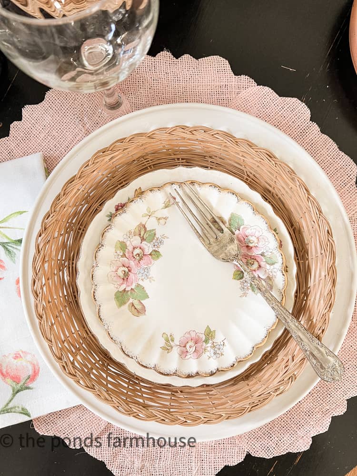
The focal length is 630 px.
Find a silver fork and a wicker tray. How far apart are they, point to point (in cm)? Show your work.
Silver fork: pixel (232, 254), depth ≈ 50.8 cm
Wicker tray: pixel (77, 221), depth ≈ 51.7 cm
Gap in the image plane ≈ 12.9 cm
Depth gap = 51.7 - 50.8 = 0.9 cm
Straight-line distance = sqrt(gap in the image plane^2 + depth gap^2) = sqrt(12.9^2 + 0.9^2) = 12.9 cm
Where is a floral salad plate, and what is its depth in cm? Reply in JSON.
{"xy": [184, 284], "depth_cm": 51.9}
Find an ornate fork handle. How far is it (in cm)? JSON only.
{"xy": [299, 333], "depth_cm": 47.3}
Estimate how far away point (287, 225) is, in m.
0.520
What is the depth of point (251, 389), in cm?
49.6
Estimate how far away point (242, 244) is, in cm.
51.4
